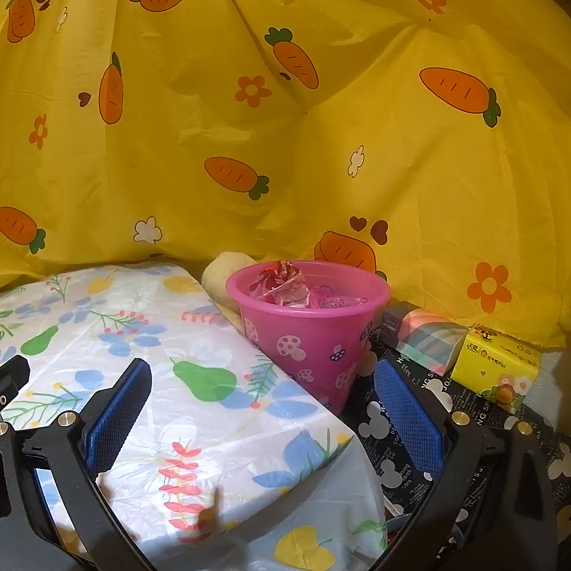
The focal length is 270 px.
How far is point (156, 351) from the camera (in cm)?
34.0
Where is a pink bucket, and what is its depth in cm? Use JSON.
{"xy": [318, 345], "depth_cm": 31.8}
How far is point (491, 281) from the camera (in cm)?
32.0
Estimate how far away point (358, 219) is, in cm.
51.8
